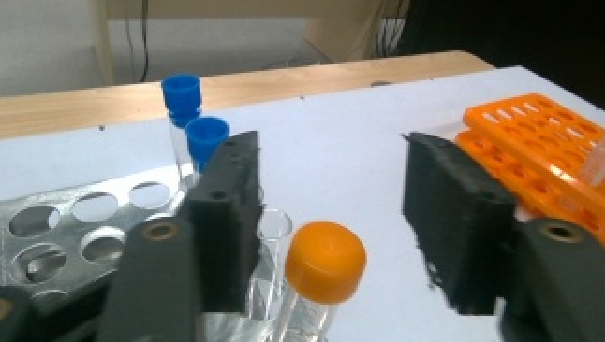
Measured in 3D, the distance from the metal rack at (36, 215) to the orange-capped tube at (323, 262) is 13.2 centimetres.
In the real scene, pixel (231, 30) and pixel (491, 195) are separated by 242.0 centimetres, point to point.
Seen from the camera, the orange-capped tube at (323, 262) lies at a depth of 10.3 centimetres.
